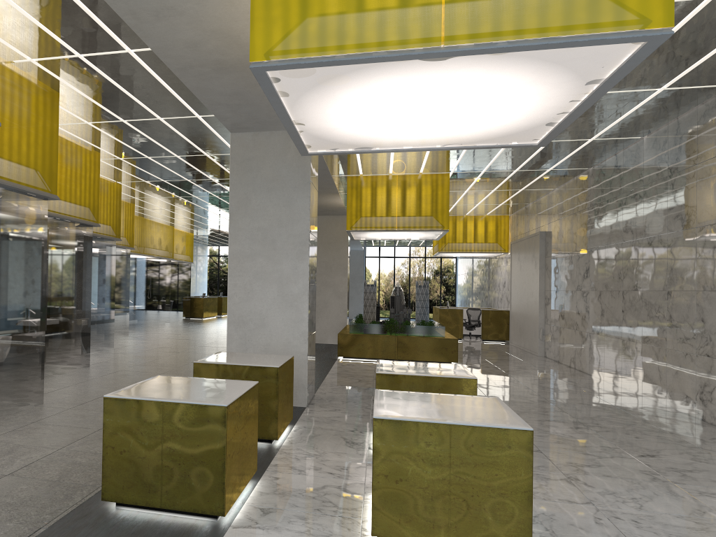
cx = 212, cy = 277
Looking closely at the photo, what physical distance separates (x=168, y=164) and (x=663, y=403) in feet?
44.1

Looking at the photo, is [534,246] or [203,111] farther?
[534,246]

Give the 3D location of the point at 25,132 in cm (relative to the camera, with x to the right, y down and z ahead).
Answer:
(-323, -251, 1031)

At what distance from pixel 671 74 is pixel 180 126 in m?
9.08

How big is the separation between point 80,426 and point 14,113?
208 inches

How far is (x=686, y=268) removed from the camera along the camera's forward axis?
1168 centimetres

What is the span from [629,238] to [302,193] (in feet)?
28.8

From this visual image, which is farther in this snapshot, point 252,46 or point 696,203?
point 696,203

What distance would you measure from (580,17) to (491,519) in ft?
13.1

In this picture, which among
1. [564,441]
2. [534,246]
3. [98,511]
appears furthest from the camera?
[534,246]

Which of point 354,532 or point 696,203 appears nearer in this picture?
point 354,532

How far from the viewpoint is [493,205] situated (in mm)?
24828

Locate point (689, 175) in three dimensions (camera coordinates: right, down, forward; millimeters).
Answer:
(9281, -1995, 11624)

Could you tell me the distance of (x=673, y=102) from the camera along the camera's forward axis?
11.1 meters

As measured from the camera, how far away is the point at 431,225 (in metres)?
18.3

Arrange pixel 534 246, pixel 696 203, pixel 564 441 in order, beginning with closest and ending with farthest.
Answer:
pixel 564 441 → pixel 696 203 → pixel 534 246

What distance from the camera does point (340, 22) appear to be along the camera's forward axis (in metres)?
4.84

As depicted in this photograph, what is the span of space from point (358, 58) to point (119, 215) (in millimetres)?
17265

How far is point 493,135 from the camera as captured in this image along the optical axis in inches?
280

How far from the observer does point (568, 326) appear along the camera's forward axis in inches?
745

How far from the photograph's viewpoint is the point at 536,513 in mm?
6166

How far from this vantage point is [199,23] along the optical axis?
23.0ft

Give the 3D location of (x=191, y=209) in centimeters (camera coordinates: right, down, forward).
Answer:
(-101, -321, 2811)
